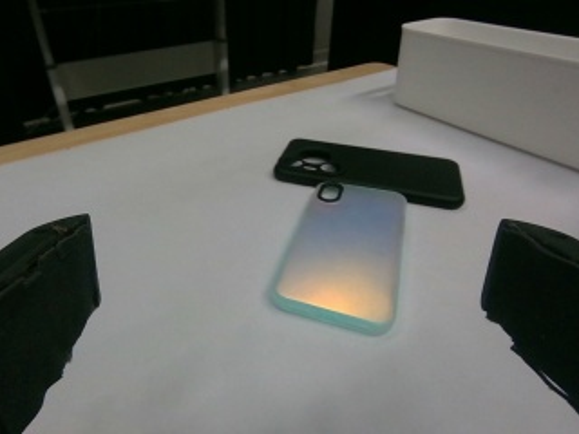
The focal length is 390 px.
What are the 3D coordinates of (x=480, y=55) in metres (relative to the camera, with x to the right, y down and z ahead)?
(0.194, -0.166, 0.420)

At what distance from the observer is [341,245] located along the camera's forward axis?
0.279m

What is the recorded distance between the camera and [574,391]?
0.066 metres

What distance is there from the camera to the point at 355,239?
0.284 meters

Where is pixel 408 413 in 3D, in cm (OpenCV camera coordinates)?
(5.6, 9.4, 19.3)

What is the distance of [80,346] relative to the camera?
20.8 cm

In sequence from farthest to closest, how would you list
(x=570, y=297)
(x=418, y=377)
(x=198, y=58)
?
(x=198, y=58), (x=418, y=377), (x=570, y=297)

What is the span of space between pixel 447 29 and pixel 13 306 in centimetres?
58.7

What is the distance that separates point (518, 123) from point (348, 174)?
0.198 m

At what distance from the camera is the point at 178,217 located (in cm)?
30.8

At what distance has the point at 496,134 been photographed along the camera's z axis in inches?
17.40

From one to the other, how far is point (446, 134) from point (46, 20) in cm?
160.1

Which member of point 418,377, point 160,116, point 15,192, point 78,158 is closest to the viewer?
point 418,377

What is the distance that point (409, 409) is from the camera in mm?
195

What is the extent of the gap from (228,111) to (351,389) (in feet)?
1.268

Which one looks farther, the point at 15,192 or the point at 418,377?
the point at 15,192

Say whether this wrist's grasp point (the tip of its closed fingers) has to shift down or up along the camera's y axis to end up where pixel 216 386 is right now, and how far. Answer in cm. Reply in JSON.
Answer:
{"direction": "down", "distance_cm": 7.8}

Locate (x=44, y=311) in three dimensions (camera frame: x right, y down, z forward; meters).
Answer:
(-0.043, 0.017, 0.065)

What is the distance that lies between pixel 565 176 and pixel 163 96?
2.074 metres

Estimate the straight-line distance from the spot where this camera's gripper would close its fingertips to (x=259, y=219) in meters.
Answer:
0.200

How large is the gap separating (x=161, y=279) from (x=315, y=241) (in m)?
0.109

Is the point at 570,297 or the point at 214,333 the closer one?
the point at 570,297

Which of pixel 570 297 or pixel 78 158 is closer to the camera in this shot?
pixel 570 297

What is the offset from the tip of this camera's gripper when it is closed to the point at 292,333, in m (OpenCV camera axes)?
(0.002, 0.059, 0.112)

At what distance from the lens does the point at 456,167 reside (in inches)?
14.84

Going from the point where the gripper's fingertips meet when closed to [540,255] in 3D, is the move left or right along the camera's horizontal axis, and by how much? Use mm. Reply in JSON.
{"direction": "right", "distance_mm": 44}

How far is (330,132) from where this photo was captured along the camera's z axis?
1.485 feet
